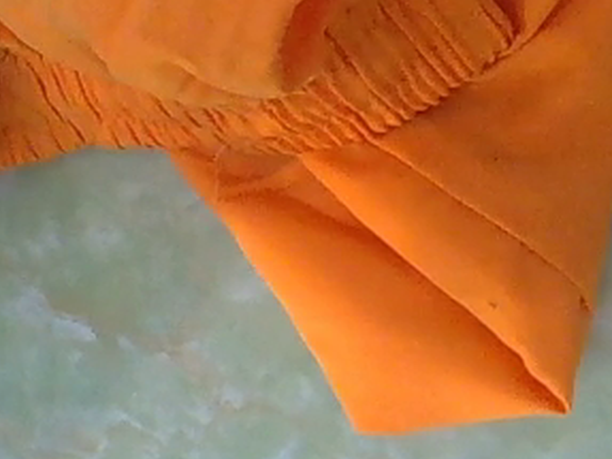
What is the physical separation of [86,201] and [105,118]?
0.038 m

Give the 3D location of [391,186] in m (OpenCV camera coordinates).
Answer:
(0.022, -0.011, 0.217)

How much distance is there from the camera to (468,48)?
20.4 centimetres

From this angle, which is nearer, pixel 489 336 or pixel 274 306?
pixel 489 336

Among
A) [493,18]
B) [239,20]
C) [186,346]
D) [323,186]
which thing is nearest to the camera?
[239,20]

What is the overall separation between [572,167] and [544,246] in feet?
0.071

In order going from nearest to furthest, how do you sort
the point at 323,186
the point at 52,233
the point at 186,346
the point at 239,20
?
the point at 239,20 → the point at 323,186 → the point at 186,346 → the point at 52,233

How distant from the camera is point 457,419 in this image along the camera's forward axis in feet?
0.707

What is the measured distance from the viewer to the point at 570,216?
0.206 m

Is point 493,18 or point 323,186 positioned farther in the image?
point 323,186

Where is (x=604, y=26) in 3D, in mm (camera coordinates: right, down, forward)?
(74, -50, 201)

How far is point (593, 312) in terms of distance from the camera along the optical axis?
0.725ft

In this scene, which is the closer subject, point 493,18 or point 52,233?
point 493,18

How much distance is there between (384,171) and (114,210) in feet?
0.354

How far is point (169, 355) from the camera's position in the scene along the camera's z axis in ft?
0.875

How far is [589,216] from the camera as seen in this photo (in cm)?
20.8

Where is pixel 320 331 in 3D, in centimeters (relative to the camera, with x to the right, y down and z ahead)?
(0.4, 2.7, 23.2)

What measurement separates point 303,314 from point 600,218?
8.3 centimetres

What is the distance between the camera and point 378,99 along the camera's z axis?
0.208 m

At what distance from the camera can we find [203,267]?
26.7 centimetres

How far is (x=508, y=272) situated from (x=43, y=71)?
6.22 inches

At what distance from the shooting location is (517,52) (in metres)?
0.207

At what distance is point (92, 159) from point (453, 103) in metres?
0.135
